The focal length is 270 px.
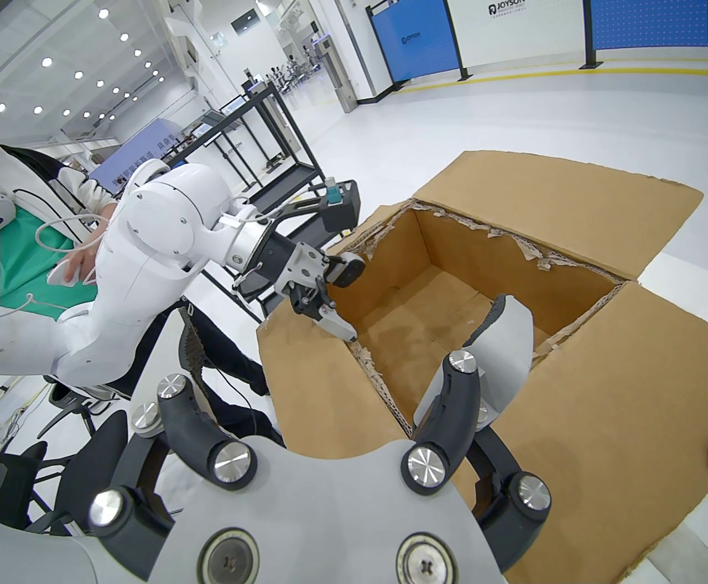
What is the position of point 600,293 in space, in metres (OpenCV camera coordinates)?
(0.255, 0.007, 0.252)

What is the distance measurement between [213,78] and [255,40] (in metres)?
1.01

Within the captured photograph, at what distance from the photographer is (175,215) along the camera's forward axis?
260 millimetres

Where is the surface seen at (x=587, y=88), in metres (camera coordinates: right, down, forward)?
(1.847, -1.518, 1.820)

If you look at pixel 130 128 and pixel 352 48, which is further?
pixel 130 128

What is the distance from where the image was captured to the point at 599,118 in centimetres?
157.2

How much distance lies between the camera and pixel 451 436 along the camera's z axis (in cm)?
6.7

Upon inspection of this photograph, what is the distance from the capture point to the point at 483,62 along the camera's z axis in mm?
2806

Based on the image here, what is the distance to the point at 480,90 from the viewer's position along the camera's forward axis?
2.64 meters

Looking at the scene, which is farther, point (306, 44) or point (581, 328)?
point (306, 44)

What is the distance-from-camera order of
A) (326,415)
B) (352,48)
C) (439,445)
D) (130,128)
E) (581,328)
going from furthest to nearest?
(130,128), (352,48), (326,415), (581,328), (439,445)

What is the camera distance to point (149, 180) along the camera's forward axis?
276 millimetres

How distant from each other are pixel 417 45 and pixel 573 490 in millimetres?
4709

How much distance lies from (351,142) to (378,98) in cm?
152.8

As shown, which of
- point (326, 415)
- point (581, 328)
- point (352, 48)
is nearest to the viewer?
point (581, 328)

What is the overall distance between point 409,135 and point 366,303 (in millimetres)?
2815

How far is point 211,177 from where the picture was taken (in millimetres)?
294

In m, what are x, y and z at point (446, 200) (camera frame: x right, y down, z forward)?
(0.148, -0.128, 0.391)

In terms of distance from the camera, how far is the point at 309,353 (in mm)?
330

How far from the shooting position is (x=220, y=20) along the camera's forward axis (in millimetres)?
4166

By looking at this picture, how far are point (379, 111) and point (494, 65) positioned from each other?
1.56m

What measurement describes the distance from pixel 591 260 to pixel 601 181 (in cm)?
10.7

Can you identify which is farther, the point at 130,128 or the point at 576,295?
the point at 130,128
